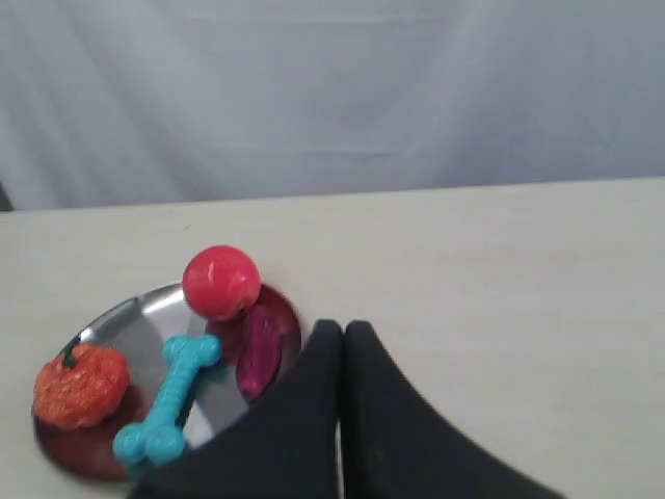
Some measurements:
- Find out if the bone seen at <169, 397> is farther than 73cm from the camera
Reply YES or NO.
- NO
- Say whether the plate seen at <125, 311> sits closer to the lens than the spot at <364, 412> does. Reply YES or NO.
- NO
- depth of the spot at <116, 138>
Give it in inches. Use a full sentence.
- The spot at <116, 138> appears at a camera distance of 42.3in.
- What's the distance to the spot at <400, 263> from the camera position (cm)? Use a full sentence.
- From the lens, the spot at <400, 263> is about 60.4cm away.
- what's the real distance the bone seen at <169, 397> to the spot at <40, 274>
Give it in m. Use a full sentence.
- The 3D distance between the bone seen at <169, 397> and the spot at <40, 274> comes to 0.372m.
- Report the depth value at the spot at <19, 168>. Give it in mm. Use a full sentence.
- The z-distance from the camera to the spot at <19, 168> is 1110mm.
